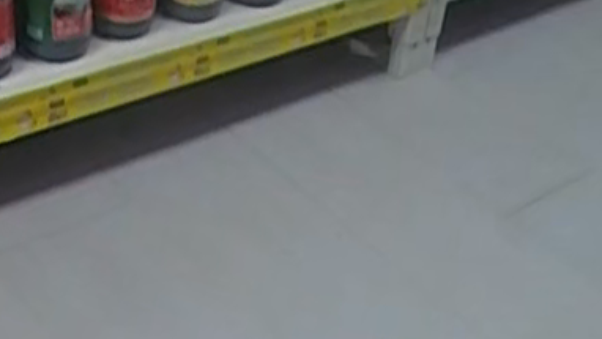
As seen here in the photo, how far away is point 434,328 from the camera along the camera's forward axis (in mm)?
1145

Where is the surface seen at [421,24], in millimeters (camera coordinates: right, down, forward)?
(186, -224, 1536)

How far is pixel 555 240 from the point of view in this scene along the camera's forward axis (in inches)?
52.02

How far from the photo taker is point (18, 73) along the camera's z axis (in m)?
1.18

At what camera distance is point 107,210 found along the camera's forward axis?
4.221 ft

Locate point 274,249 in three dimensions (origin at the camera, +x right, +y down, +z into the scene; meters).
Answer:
(-0.033, 0.103, 1.278)

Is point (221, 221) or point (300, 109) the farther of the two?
point (300, 109)

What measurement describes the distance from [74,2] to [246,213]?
34.7 centimetres

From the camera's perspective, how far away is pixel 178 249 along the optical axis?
4.086 ft

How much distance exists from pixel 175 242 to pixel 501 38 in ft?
2.28

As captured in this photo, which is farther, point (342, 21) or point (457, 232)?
point (342, 21)

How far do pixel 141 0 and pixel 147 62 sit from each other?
0.245 feet

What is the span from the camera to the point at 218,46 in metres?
1.28

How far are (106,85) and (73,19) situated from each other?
8.5 centimetres

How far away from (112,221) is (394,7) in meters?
0.53

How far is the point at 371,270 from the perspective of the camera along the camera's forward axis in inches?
50.53

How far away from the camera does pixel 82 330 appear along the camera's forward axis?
1.11 metres

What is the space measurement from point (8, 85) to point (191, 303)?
329 millimetres

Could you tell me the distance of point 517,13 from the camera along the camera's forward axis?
5.859 feet

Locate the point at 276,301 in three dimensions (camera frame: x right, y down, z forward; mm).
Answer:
(-29, 159, 1201)
